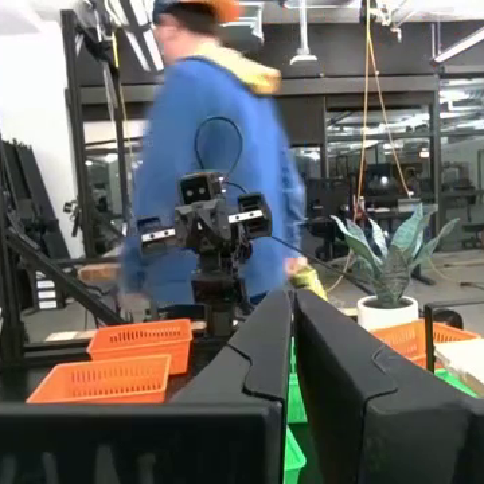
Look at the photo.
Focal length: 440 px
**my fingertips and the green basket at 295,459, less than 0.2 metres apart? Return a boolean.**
False

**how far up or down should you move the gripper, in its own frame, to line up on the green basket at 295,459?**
Down 0.226 metres

